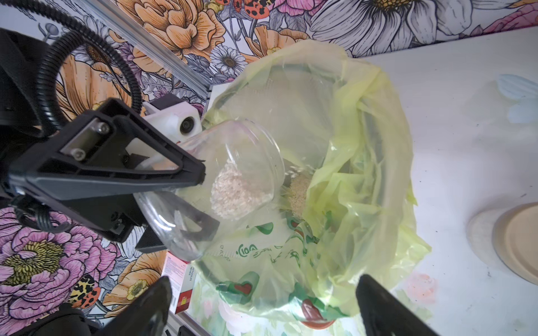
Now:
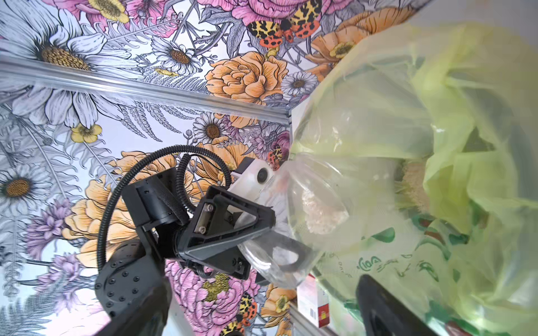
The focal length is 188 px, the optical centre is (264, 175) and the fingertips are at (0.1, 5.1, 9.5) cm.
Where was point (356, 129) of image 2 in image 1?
[273, 124]
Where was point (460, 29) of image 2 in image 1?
[375, 70]
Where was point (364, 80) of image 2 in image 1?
[297, 78]
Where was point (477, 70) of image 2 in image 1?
[377, 104]
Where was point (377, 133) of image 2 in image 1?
[286, 135]
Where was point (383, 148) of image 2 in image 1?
[286, 152]
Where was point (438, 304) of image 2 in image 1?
[300, 285]
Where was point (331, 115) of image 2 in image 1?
[256, 99]
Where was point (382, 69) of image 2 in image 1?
[315, 75]
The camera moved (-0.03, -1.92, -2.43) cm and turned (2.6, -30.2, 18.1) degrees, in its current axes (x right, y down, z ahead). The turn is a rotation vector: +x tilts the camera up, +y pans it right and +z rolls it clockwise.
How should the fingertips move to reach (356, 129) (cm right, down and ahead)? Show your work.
In image 1: (273, 124)
Lens distortion: small
With the camera's turn undone = (273, 124) rotated by (-2.6, 30.2, -18.1) degrees = (364, 108)
Disparity in y = 108 - 129 = -21 px
Pixels from centre = 108 - 175 = -67 px
Depth = (focal length * move down - pixels from centre * move ahead) / disparity = (188 * (-1.92) - (-67) * (-2.43)) / (-21) = (-360.96 - 162.81) / (-21) = -523.77 / (-21) = 24.9 cm
Right of the camera ≈ 12.3 cm
Down from the camera ≈ -5.7 cm
From the fingertips = (right, down, depth) - fingertips = (12.3, -5.7, 24.9) - (0.1, 5.1, 9.5) = (12.2, -10.8, 15.4) cm
Between the fingers? no
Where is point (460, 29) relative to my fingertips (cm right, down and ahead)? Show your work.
In image 1: (375, 70)
Lens distortion: small
With the camera's turn undone = (375, 70) rotated by (-2.6, 30.2, -18.1) degrees = (504, -44)
Disparity in y = -44 - 29 = -73 px
Pixels from centre = -44 - 175 = -219 px
Depth = (focal length * move down - pixels from centre * move ahead) / disparity = (188 * (-1.92) - (-219) * (-2.43)) / (-73) = (-360.96 - 532.17) / (-73) = -893.13 / (-73) = 12.2 cm
Right of the camera ≈ 12.7 cm
Down from the camera ≈ -8.9 cm
From the fingertips = (right, down, depth) - fingertips = (12.7, -8.9, 12.2) - (0.1, 5.1, 9.5) = (12.6, -14.0, 2.7) cm
Between the fingers? no
